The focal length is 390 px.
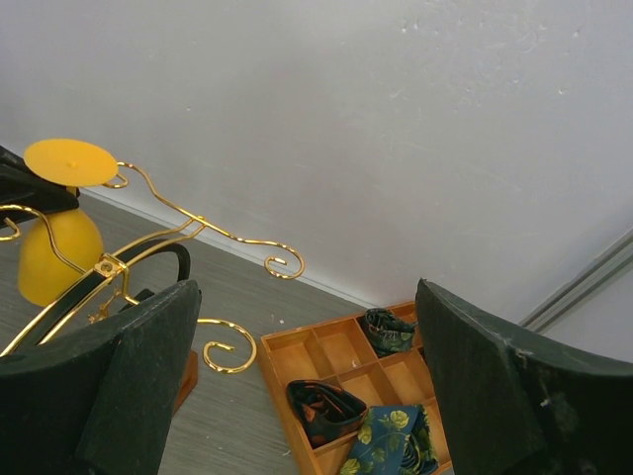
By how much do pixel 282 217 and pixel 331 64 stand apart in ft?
0.902

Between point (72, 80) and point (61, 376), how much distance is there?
70.4 cm

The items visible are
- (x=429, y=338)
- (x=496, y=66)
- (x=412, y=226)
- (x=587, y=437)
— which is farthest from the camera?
(x=412, y=226)

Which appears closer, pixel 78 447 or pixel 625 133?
pixel 78 447

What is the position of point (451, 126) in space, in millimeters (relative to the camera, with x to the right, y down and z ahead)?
(197, -163, 544)

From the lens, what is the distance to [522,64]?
48.0 centimetres

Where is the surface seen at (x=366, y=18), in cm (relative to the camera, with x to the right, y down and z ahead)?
(7.0, -28.1, 48.5)

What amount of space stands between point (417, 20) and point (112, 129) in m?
0.512

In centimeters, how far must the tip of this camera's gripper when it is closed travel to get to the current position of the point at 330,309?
58.9

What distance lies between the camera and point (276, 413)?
0.552 meters

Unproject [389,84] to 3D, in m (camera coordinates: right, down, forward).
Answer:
(0.107, -0.215, 0.529)

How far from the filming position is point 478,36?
47.2cm

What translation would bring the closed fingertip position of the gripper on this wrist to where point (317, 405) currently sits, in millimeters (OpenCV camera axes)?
(11, 201, 370)

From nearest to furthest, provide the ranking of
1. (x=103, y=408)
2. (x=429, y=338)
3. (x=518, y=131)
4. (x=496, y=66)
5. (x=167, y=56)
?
1. (x=103, y=408)
2. (x=429, y=338)
3. (x=496, y=66)
4. (x=518, y=131)
5. (x=167, y=56)

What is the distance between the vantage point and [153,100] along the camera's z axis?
2.007ft

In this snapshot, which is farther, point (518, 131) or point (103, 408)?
point (518, 131)

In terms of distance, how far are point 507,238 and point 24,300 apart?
2.432 ft

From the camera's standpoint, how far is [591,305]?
62.5 cm

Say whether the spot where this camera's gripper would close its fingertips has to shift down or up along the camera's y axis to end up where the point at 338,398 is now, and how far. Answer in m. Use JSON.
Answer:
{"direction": "down", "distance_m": 0.191}

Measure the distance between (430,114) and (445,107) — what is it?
0.069 ft

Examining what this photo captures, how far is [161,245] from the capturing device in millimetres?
343

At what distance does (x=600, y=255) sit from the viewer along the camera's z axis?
2.008 ft

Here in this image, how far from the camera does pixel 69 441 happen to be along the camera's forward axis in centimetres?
7.2

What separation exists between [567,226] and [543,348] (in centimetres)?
62.8

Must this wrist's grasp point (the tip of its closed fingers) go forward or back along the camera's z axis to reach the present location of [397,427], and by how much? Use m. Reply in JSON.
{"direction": "forward", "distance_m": 0.358}

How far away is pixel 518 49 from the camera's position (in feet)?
1.545

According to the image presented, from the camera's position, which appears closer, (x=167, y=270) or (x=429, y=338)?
(x=429, y=338)
